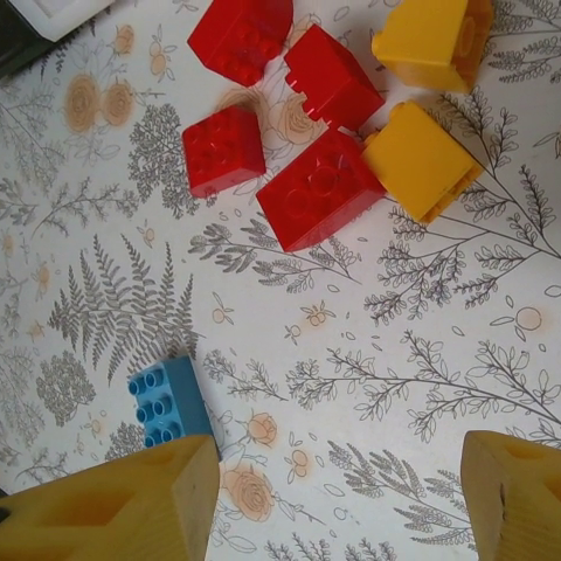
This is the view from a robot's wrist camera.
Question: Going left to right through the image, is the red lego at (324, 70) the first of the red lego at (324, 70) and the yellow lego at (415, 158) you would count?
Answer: yes

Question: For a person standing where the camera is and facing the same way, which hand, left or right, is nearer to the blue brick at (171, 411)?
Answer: left

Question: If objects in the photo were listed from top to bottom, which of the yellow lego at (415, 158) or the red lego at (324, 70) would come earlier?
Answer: the red lego

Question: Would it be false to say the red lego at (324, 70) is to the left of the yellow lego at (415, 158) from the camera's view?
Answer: no

